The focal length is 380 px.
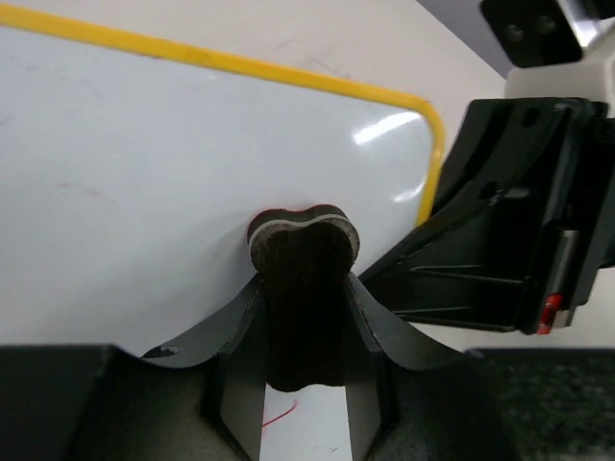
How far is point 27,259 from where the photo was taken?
0.121m

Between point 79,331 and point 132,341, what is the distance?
0.018 m

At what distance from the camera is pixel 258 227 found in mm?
132

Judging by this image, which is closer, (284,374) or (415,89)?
(284,374)

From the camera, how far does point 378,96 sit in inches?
5.35

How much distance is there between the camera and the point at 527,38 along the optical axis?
0.174 m

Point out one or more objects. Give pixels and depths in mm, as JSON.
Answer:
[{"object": "eraser", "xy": [303, 239], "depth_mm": 125}]

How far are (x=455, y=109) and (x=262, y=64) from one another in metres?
0.332

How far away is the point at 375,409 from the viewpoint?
0.212ft

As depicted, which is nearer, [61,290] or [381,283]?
[61,290]

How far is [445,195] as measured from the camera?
0.538ft

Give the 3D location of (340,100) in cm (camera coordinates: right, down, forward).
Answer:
(1.1, -4.9, 13.4)

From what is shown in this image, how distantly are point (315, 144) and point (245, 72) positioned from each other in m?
0.034

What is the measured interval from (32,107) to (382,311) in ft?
0.385

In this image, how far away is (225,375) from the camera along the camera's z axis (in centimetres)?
6.5

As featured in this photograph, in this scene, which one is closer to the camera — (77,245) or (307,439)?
(77,245)

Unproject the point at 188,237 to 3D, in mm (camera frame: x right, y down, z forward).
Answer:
(-43, 0, 134)

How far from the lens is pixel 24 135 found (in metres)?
0.111
